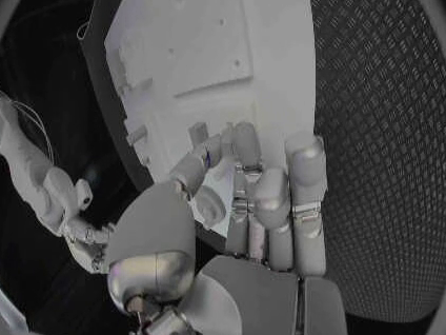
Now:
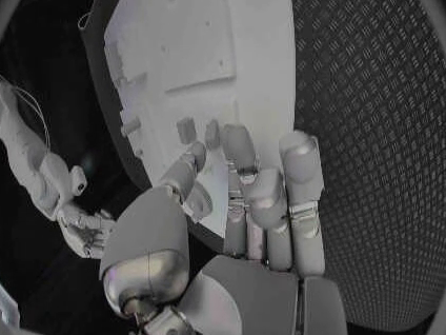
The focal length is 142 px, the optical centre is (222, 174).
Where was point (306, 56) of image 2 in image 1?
[326, 54]
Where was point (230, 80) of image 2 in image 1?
[247, 81]
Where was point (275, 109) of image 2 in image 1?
[295, 109]
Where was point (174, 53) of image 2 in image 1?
[183, 55]
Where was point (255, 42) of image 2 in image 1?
[272, 41]
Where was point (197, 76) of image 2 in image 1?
[210, 78]
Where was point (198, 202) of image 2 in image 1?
[210, 209]
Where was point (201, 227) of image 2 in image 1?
[213, 233]
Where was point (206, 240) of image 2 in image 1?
[218, 247]
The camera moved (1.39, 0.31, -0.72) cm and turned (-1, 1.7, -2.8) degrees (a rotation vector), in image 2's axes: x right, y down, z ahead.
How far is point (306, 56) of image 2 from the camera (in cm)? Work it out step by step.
Same point in image 1: (326, 54)
Lens distortion: too large to triangulate
Depth ≈ 8.2 cm
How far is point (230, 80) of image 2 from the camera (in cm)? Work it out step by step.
Same point in image 1: (247, 81)
Lens distortion: too large to triangulate
Depth ≈ 12.0 cm
